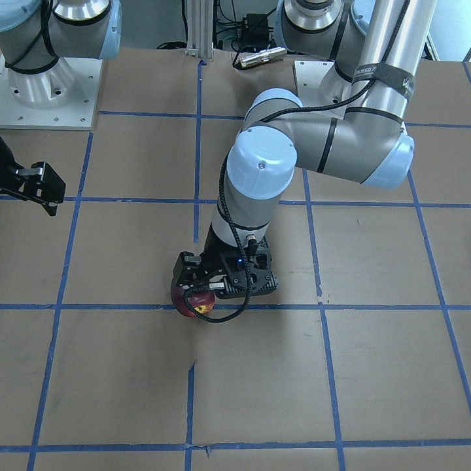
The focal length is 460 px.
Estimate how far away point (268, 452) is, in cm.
73.5
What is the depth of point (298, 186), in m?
1.000
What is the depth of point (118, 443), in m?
0.734
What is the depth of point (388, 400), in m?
0.783
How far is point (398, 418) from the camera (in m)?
0.771
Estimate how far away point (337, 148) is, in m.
0.579
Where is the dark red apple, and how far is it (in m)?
(201, 302), 0.795 m
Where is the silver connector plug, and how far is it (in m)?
(265, 55), 1.183 m
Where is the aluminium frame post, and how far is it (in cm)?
(199, 12), 108.8 cm
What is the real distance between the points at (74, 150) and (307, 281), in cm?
59.3
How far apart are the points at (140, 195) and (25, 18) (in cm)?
40.6
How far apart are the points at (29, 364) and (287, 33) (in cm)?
82.6
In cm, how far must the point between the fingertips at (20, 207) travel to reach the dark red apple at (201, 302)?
32.8
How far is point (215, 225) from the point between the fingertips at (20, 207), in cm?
27.5
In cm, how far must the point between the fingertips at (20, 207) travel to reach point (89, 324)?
28.0
